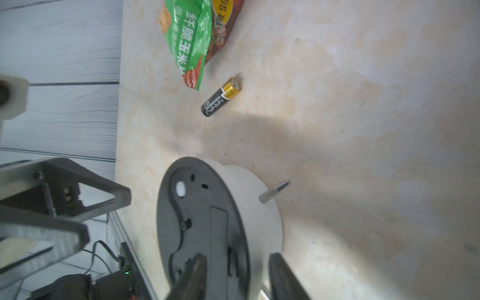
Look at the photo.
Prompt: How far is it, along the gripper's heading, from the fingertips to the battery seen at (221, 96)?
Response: 11.1 cm

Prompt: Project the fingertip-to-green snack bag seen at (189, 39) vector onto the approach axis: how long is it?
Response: 10.3 cm

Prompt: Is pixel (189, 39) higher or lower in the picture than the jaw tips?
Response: higher

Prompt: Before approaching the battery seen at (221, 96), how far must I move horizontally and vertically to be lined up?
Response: left: 1.7 cm and up: 6.6 cm

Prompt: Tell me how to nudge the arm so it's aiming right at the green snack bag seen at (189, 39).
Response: left: 4.1 cm and up: 10.9 cm

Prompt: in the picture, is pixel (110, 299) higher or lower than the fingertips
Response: lower

